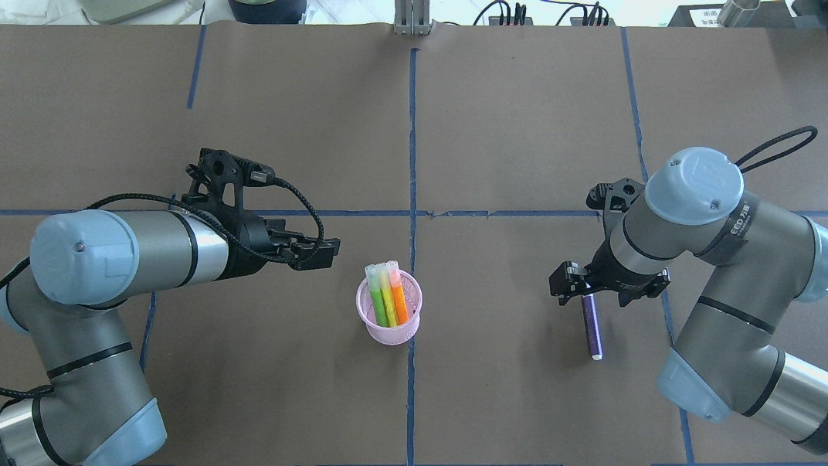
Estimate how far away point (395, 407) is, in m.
0.787
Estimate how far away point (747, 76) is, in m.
1.004
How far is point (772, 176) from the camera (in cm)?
93.3
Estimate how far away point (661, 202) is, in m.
0.528
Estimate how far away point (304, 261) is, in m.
0.606
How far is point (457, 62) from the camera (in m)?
1.015
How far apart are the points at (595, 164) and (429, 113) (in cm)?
30.7
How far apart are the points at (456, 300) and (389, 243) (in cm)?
14.5
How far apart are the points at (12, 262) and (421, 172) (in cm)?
67.1
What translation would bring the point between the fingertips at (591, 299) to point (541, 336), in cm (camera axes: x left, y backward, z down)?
6.9, -2.2, 5.7
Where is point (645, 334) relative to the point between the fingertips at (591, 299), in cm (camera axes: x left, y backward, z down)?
-9.0, -2.5, 5.4
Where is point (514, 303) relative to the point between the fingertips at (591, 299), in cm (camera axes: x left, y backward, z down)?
10.6, -4.4, 0.8
